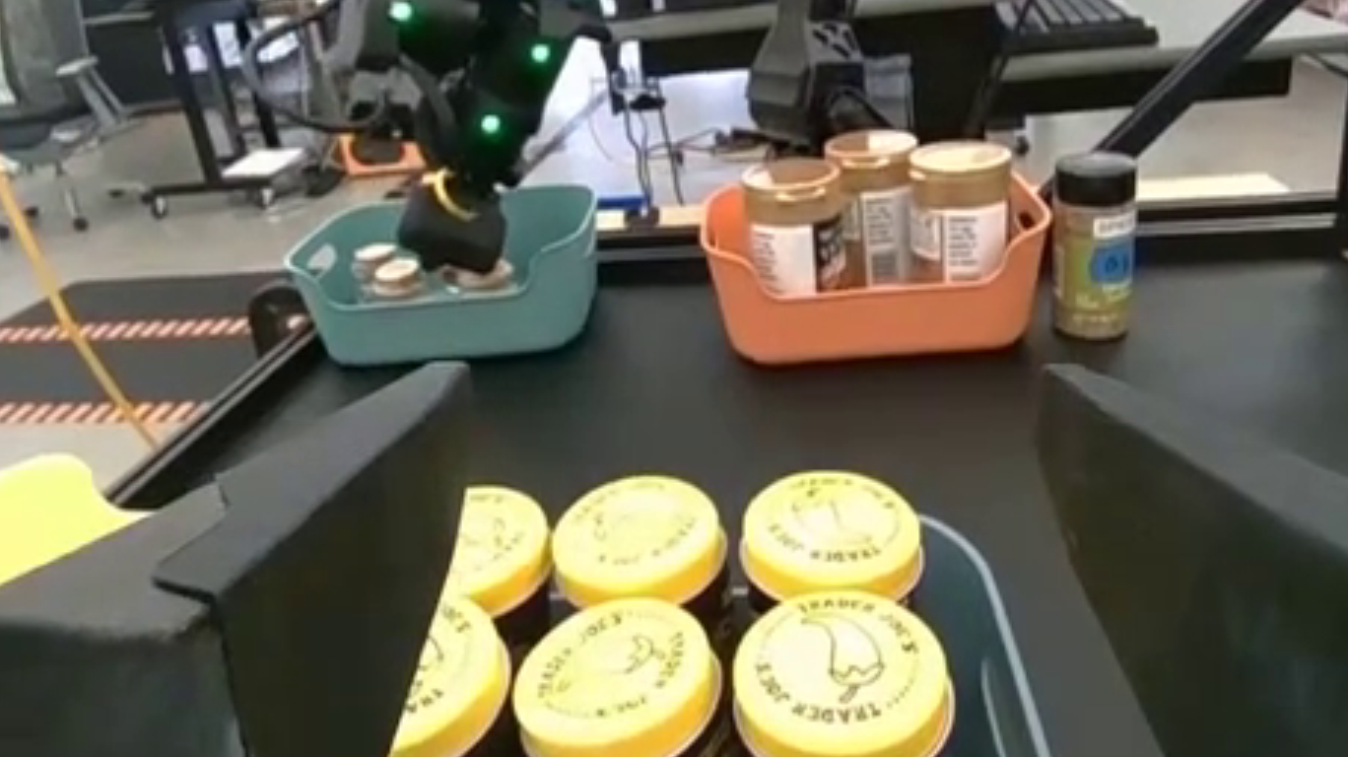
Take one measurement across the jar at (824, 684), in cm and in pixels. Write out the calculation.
Actual span ~ 4.7 cm
Edges: (734, 684), (950, 684)
Span in the image = 950 - 734 = 216 px
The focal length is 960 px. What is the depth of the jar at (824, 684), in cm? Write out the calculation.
Depth = focal length * actual span / span in the image = 960 * 4.7 / 216 = 20.9 cm
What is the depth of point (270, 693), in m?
0.064
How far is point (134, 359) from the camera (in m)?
2.815
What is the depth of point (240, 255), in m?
3.589
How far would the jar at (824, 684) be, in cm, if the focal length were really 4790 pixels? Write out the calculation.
Depth = focal length * actual span / span in the image = 4790 * 4.7 / 216 = 104.2 cm
